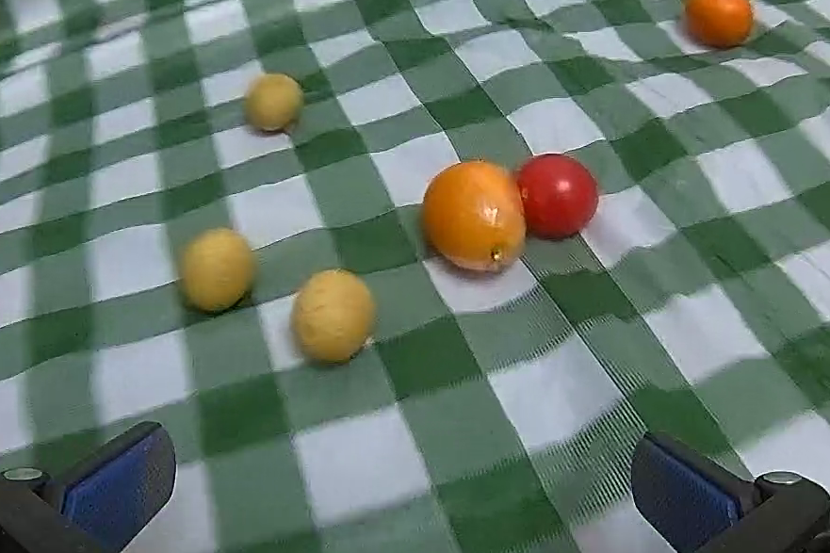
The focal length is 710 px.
Input: Scanning this photo from bottom to top, which of the yellow-brown round fruit at <333, 304> or the large orange at <469, 211> do you reach last?
[1] the large orange
[2] the yellow-brown round fruit
Output: [1] the large orange
Input: If a pointer moved straight across the picture from left to right, would it pass the red tomato at <559, 194> before the yellow-brown round fruit at <333, 304>?
[1] no
[2] yes
Output: [1] no
Input: If you moved straight from the lens to each object at the same pace, which trip, to the yellow-brown round fruit at <333, 304> or the glossy orange round fruit at <721, 15>, would be slower?
[1] the yellow-brown round fruit
[2] the glossy orange round fruit
Output: [2] the glossy orange round fruit
Input: If the glossy orange round fruit at <721, 15> and the yellow-brown round fruit at <333, 304> traded places, would the glossy orange round fruit at <721, 15> end up to the left or right of the yellow-brown round fruit at <333, 304>?
[1] right
[2] left
Output: [2] left
Input: If one arm comes in from the left edge of the photo and another from the right, which arm is farther from the glossy orange round fruit at <721, 15>, left or right?
[1] right
[2] left
Output: [2] left
Input: Would pulling the red tomato at <559, 194> to the right bring it closer to the centre of the photo?
[1] no
[2] yes
Output: [1] no
